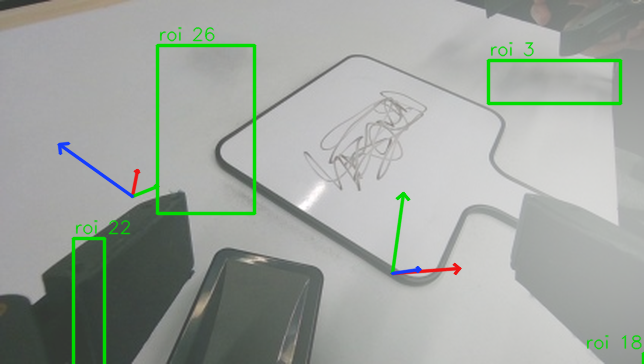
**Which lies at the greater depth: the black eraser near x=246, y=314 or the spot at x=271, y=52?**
spot at x=271, y=52

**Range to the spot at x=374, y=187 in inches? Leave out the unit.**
8.5

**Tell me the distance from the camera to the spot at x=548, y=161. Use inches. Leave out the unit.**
10.4

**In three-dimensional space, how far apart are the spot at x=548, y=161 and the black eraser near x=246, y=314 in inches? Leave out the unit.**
10.3

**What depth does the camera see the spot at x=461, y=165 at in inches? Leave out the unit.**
9.5

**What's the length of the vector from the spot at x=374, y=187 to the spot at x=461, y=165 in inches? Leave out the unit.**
2.9

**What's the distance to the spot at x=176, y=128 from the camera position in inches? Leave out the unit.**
9.3

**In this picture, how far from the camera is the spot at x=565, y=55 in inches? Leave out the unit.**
10.1

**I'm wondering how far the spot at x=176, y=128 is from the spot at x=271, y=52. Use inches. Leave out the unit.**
5.5

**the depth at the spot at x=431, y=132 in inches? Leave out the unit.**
10.4

